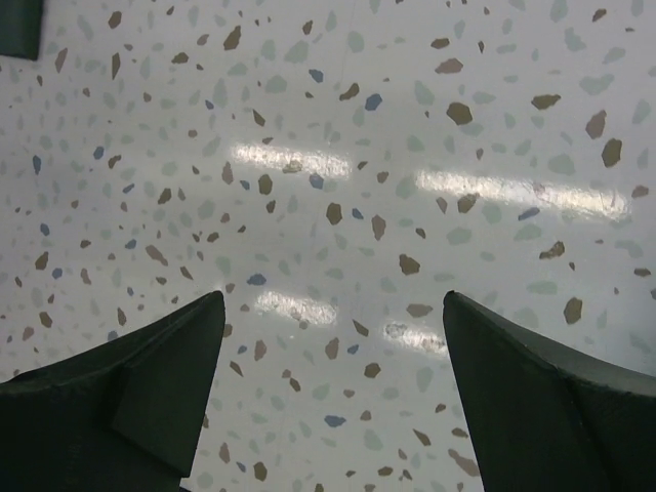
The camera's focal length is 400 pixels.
camera-to-spot at (312, 393) distance (millimetres): 368
viewer distance to the spot at (278, 106) (millimetres): 361
the spot at (235, 237)–the spot at (96, 444) distance (millimetres): 319
sensor-to-spot at (25, 284) distance (millimetres): 463
estimated depth of the spot at (397, 209) (millimetres): 337
